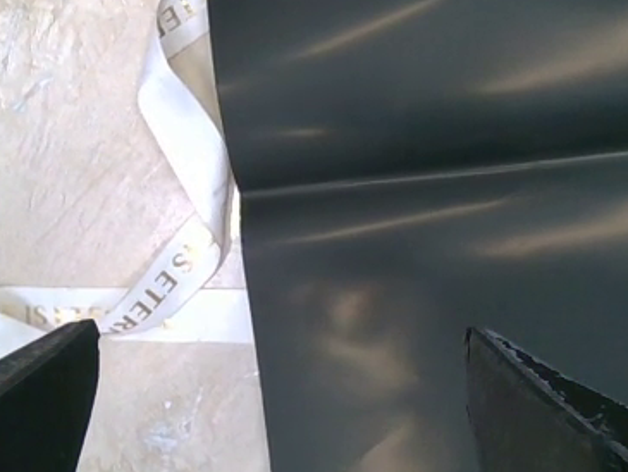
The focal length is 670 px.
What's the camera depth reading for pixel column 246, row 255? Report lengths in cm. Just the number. 29.6
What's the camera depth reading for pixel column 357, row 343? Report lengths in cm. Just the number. 29.7
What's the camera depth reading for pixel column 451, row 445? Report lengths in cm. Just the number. 30.0
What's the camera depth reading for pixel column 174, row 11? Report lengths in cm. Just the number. 29.0
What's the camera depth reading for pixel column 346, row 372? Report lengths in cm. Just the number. 29.9
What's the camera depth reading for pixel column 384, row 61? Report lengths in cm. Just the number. 27.9
